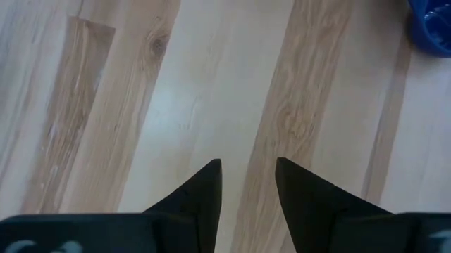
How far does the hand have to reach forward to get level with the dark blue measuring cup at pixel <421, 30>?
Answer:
Approximately 84 mm
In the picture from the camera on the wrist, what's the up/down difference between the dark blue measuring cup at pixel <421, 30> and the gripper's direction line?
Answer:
Up: 67 mm
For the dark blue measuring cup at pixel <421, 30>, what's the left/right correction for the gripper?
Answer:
Right: 132 mm
